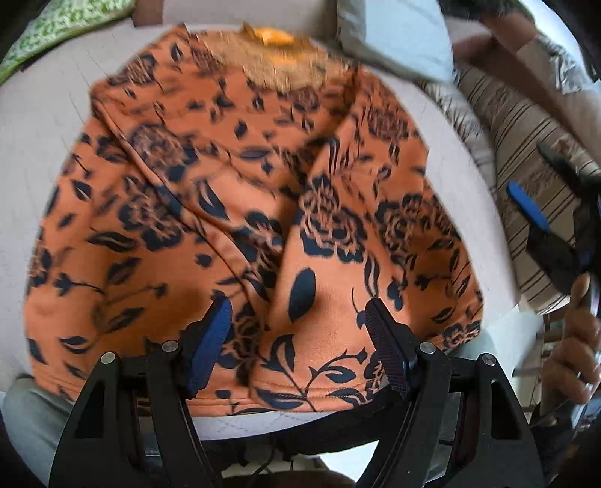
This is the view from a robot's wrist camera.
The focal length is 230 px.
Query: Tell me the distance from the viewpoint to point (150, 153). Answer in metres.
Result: 0.154 m
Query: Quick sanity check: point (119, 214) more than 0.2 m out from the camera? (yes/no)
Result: No
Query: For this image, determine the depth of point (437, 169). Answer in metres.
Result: 0.301 m
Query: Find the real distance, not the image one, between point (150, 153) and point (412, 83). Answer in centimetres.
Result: 58.7 cm
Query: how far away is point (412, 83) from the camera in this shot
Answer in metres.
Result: 0.420 m
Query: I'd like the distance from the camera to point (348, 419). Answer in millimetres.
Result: 153 mm
